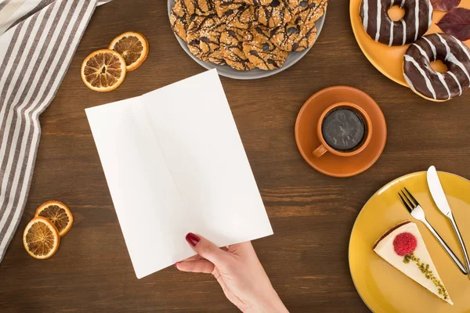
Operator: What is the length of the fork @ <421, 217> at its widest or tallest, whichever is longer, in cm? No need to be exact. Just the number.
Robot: 14
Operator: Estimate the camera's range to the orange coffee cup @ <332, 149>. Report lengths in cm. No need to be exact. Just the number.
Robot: 78
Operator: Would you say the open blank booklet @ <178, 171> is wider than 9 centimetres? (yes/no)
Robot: yes
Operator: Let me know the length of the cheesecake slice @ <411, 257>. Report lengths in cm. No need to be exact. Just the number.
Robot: 13
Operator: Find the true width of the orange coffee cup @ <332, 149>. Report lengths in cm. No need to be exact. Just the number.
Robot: 7
